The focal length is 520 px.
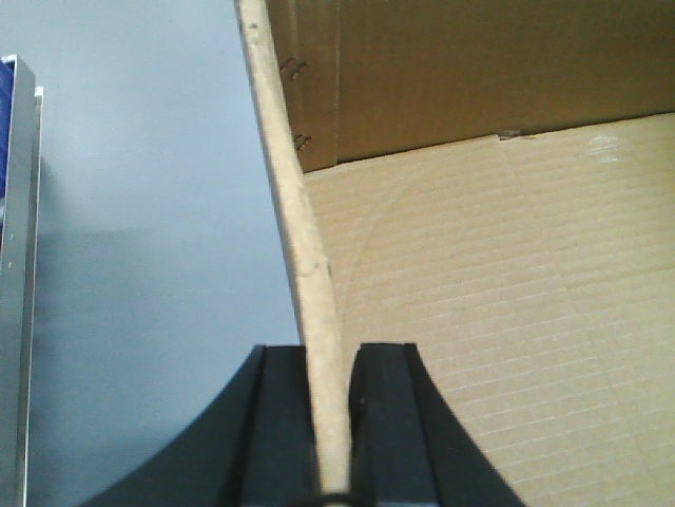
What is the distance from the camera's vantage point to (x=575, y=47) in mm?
294

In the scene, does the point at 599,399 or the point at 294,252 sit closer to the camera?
the point at 294,252

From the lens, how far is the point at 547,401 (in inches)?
10.69

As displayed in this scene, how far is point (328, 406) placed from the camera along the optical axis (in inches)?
3.49

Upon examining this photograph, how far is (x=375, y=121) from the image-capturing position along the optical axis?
1.027 feet

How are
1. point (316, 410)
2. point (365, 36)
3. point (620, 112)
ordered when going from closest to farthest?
1. point (316, 410)
2. point (365, 36)
3. point (620, 112)

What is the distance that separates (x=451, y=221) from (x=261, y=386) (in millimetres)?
248

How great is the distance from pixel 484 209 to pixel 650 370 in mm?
125

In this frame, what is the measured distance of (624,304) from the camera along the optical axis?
30.1 cm

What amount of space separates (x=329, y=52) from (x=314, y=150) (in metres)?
0.08

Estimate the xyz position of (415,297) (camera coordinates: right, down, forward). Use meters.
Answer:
(0.051, 0.038, 0.297)

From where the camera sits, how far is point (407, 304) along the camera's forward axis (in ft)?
0.97

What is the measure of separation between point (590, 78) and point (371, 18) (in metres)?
0.16

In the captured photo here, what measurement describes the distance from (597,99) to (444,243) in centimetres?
14.1

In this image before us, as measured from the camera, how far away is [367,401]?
0.09 metres

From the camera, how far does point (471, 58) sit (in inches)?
11.18

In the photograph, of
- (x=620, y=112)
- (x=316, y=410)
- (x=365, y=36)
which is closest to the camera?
(x=316, y=410)

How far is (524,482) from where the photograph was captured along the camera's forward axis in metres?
0.25

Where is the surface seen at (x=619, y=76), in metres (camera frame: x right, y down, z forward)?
(0.182, -0.095, 0.324)

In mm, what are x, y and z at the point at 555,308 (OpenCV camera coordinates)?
(130, 44, 295)

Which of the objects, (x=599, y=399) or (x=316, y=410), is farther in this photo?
(x=599, y=399)

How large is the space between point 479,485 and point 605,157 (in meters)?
0.34
